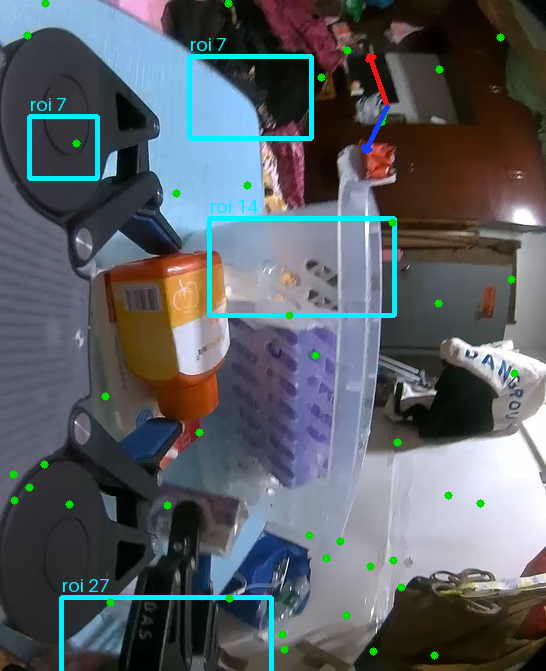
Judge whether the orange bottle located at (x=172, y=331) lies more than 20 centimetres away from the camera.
no

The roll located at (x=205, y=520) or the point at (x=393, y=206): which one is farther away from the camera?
The point at (x=393, y=206) is more distant.

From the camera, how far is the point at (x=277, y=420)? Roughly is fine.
I'd say 20 centimetres.

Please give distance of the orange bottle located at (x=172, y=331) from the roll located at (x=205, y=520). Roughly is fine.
The distance is about 12 centimetres.

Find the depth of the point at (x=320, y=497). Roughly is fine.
Looks like 19 centimetres.

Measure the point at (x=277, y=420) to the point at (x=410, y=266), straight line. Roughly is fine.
Around 254 centimetres, point to point.

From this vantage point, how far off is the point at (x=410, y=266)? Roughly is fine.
Its depth is about 229 centimetres.

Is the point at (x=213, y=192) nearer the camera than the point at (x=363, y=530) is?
yes

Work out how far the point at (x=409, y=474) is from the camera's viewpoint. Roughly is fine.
Maybe 99 centimetres.

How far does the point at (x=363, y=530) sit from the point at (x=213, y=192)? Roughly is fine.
98 centimetres

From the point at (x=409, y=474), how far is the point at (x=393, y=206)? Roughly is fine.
Just about 182 centimetres.

